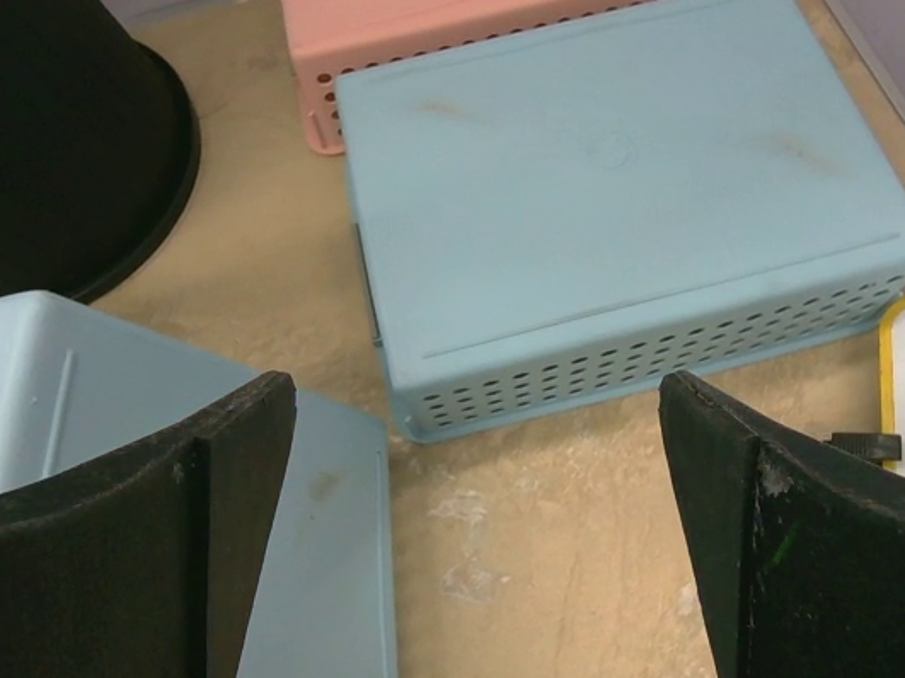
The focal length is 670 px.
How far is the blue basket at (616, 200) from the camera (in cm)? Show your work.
Real size: about 26.5 cm
Opposite edges: (364, 264), (875, 142)
Apparent size = sqrt((875 - 364)^2 + (264 - 142)^2) = 525 px
Distance from the camera = focal length * real size / apparent size = 670 * 26.5 / 525 = 33.8 cm
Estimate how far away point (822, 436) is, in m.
0.366
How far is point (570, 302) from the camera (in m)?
0.314
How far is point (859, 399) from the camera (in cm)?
37.2
